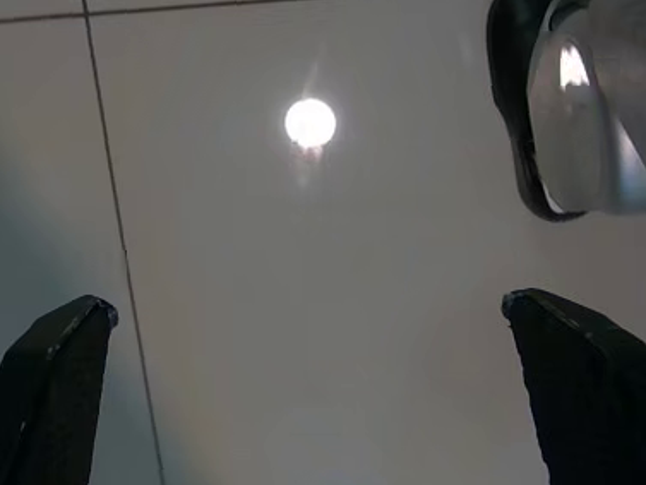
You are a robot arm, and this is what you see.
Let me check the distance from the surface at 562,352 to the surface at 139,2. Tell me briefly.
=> As the crow flies, the surface at 562,352 to the surface at 139,2 is 0.572 m.
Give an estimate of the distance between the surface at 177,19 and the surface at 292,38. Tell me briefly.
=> Measured in 3D, the distance from the surface at 177,19 to the surface at 292,38 is 0.101 m.
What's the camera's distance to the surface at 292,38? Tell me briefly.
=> The surface at 292,38 has a depth from the camera of 0.597 m.
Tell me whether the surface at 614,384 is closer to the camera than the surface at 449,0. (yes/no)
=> yes
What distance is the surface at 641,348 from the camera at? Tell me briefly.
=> The z-distance from the camera to the surface at 641,348 is 0.088 m.
